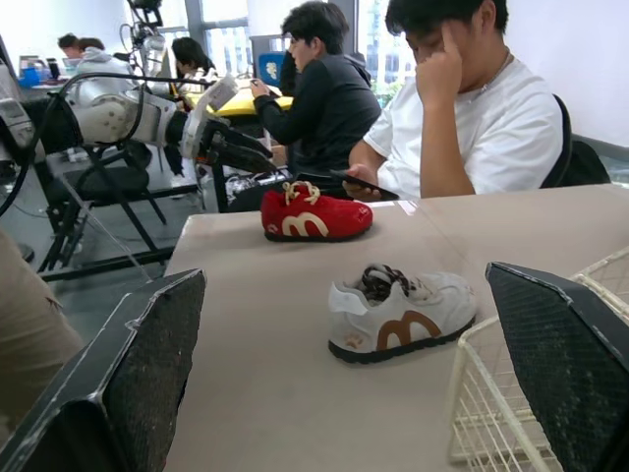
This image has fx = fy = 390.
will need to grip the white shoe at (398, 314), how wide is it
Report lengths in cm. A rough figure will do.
It measures about 7 cm.
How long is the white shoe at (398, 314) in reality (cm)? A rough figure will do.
It comes to about 13 cm.
